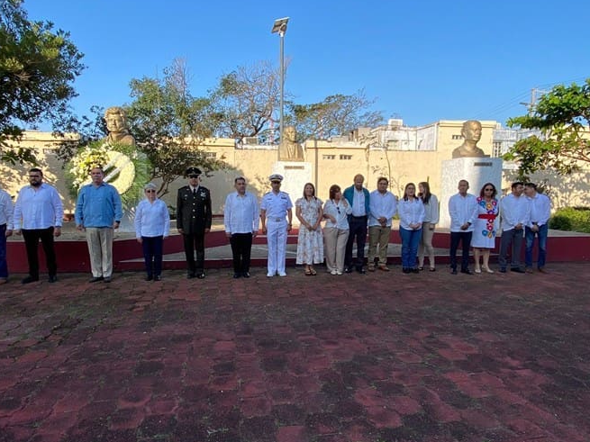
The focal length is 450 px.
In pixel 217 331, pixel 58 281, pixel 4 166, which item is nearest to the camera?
pixel 217 331

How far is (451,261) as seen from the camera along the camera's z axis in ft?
24.1

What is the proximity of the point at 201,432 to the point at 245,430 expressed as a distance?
0.25 m

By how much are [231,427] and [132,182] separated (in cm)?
728

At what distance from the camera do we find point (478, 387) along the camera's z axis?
10.3 ft

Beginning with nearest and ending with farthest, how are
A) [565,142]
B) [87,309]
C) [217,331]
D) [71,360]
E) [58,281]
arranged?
[71,360] < [217,331] < [87,309] < [58,281] < [565,142]

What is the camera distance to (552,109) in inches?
430

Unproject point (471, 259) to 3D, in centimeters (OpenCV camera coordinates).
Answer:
(320, 70, 820)

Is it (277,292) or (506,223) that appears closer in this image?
(277,292)

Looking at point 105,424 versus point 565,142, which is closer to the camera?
point 105,424

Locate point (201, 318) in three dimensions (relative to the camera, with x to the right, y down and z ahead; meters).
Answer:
(-0.98, 1.01, 4.74)

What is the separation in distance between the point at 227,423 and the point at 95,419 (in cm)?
79

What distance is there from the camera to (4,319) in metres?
4.72

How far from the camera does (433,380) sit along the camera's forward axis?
326cm

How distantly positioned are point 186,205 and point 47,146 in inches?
466

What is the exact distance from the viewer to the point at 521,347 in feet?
12.9

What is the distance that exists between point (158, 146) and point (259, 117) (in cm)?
1349

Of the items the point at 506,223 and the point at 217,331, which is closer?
the point at 217,331

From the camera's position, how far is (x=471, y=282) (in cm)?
657

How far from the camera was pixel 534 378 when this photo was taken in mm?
3310

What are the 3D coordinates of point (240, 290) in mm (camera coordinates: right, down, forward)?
(-709, 912, 5977)

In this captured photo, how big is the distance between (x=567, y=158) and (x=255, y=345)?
36.5 feet

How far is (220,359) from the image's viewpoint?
363cm
